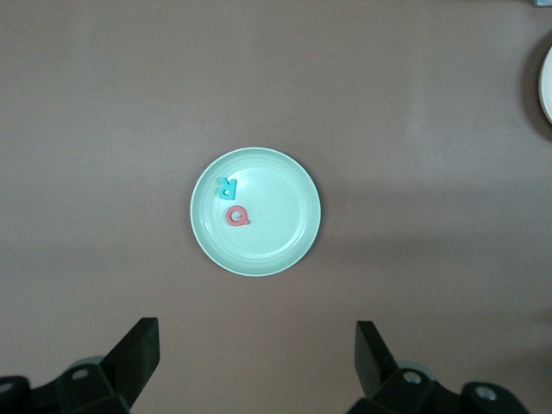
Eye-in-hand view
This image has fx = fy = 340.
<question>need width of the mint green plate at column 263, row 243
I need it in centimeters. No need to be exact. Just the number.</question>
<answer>20</answer>
